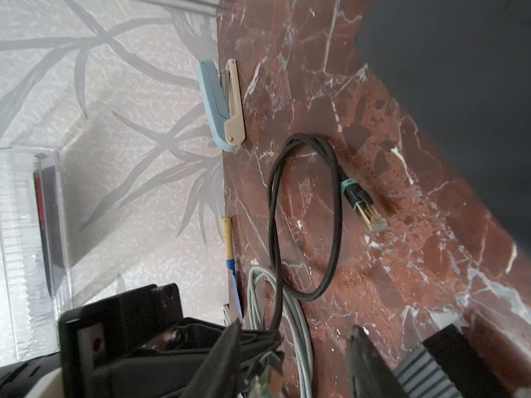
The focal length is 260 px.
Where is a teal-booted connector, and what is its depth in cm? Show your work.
Position in the image: (358, 198)
Edge pixels: (346, 179), (381, 231)
Apparent size = √((381 - 346)² + (231 - 179)²) = 63 px
Physical size ≈ 4.3 cm
Depth = focal length · physical size / apparent size = 260 · 4.3 / 63 = 17.7 cm
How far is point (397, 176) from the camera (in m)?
0.171
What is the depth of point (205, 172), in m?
0.664
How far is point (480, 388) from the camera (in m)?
0.122
